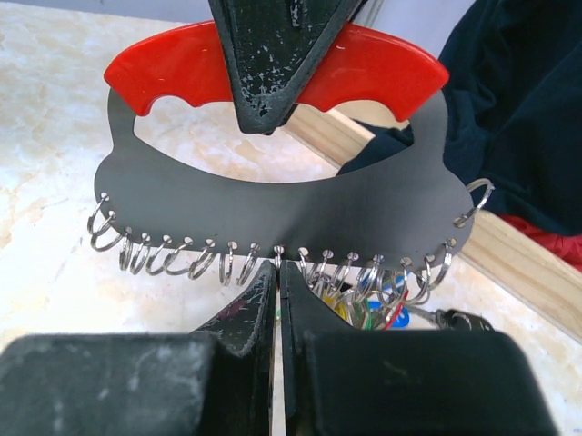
Q1. Give me the depth of the surface at (35, 224). Use cm. Leave out the unit.
A1. 25.1

Q2. Tell me the distance from the camera to the surface at (200, 159). Use cm. Leave out the unit.
A2. 35.1

Q3. does the camera sit more than 2 centimeters from the surface at (513, 363)
A3. Yes.

Q4. Compute the depth of the surface at (33, 213) in camera coordinates. Use cm. Leave out the unit.
A4. 25.7

Q5. Now find how far the surface at (35, 224) is from the surface at (408, 77). Use cm. Leave out the unit.
A5. 26.5

Q6. What's the z-distance of the surface at (275, 20) from the camera in cm? Leave out the unit.
A6. 10.2

Q7. what depth is the surface at (56, 210) at
Use cm. Leave out the unit.
A7. 26.4

Q8. What's the depth to the surface at (408, 77) in cm? Leave out the unit.
A8. 10.8

